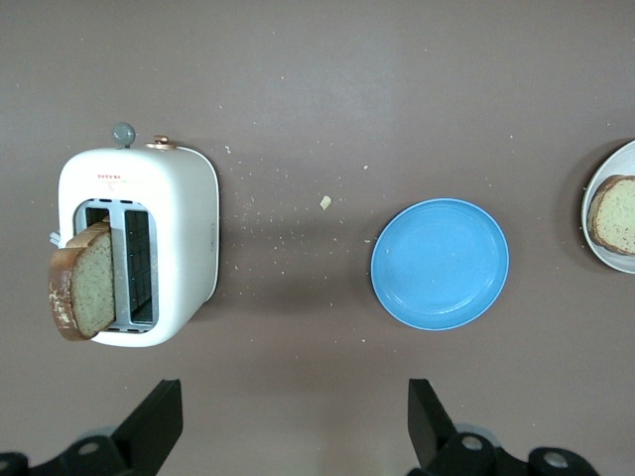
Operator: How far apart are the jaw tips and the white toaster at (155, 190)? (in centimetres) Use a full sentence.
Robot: Distance from the claw tips to the white toaster at (155, 190) is estimated at 30.1cm.
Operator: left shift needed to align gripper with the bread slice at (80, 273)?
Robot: yes
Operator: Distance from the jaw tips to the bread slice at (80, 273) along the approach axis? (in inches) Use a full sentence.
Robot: The remaining forward travel before the fingers are even with the bread slice at (80, 273) is 7.9in.
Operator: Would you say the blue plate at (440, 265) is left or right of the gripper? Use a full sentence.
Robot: In the photo, the blue plate at (440, 265) is found to the right of the gripper.
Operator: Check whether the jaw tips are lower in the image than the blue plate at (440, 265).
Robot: Yes.
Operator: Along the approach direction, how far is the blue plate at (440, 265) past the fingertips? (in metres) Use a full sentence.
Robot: Counting only the direction the gripper points, the blue plate at (440, 265) is ahead of the jaw tips by 0.405m.
